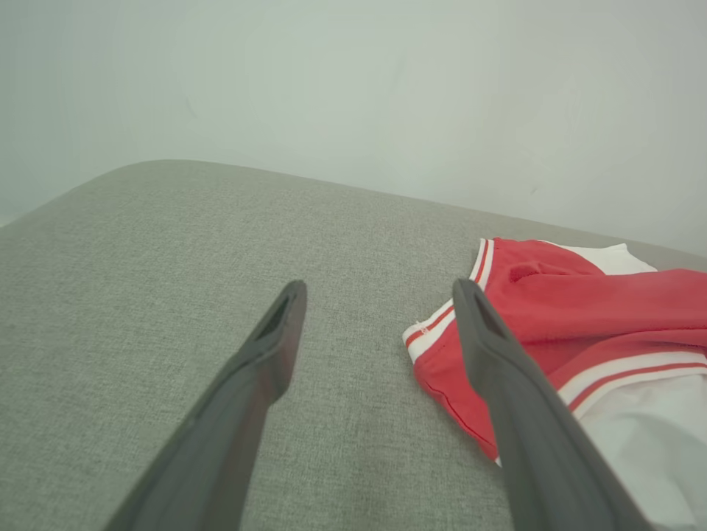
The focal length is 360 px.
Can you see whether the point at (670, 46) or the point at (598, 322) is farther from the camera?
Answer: the point at (670, 46)
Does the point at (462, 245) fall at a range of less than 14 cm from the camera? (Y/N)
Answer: N
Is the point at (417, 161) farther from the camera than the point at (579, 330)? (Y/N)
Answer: Y
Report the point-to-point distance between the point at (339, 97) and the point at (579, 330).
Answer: 49.3 cm
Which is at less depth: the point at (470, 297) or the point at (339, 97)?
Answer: the point at (470, 297)
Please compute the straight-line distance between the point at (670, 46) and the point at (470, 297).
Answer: 65.4 cm
